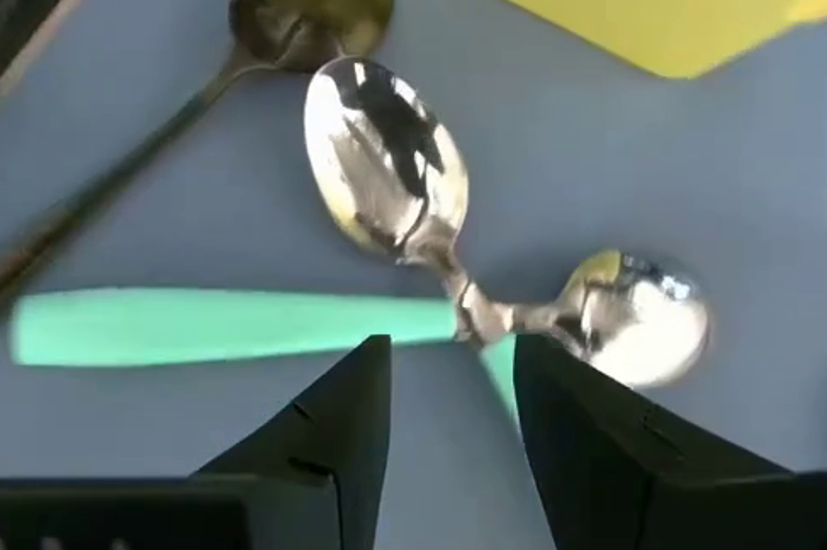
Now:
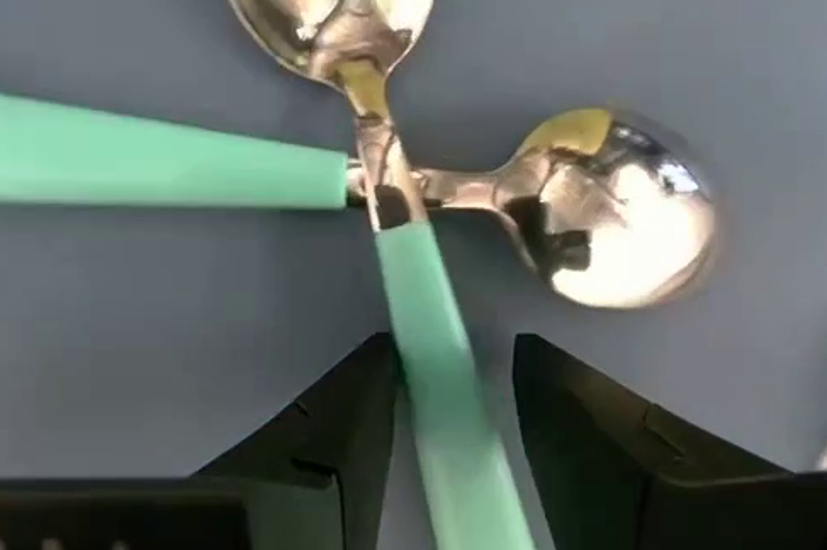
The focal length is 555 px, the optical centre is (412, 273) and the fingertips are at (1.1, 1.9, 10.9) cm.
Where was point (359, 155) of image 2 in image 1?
[449, 297]
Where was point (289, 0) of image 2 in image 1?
[386, 225]
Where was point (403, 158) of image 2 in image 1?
[481, 297]
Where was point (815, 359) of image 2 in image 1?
[806, 407]
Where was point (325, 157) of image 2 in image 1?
[421, 302]
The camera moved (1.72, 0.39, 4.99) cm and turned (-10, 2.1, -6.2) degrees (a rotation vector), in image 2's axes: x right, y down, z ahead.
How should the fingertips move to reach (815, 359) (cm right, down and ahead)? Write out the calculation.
Match in image 1: (806, 407)
Lens distortion: small
With the camera's turn undone = (806, 407) rotated by (10, -2.1, 6.2) degrees = (754, 344)
Shift in x = 754 − 815 = -61 px
Pixels from centre = 754 − 412 = 342 px
Depth = (focal length × move right − pixels from centre × move ahead) ÷ shift = (555 × 1.72 − 342 × 4.99) ÷ (-61) = (954.6 − 1706.58) ÷ (-61) = -751.98 ÷ (-61) = 12.3 cm
Right of the camera = (x − centre x) × depth ÷ focal length = (815 − 412) × 12.3 ÷ 555 = 8.9 cm
Down from the camera = (y − centre y) × depth ÷ focal length = (359 − 273) × 12.3 ÷ 555 = 1.9 cm
Offset = (right, down, depth) − fingertips = (8.9, 1.9, 12.3) − (1.1, 1.9, 10.9) = (7.8, 0.0, 1.4) cm
Between the fingers? no
